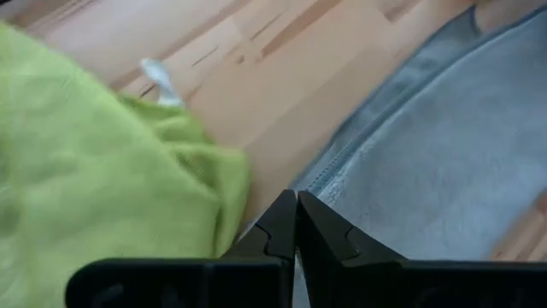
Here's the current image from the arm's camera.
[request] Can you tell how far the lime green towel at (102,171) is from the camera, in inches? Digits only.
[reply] 6.2
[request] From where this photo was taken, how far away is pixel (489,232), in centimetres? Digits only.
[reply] 22.4
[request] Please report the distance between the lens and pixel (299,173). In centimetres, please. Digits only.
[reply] 20.6
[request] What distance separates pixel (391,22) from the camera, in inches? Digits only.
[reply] 9.6
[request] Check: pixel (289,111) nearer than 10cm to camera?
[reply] no
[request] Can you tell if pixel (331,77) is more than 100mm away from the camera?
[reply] yes
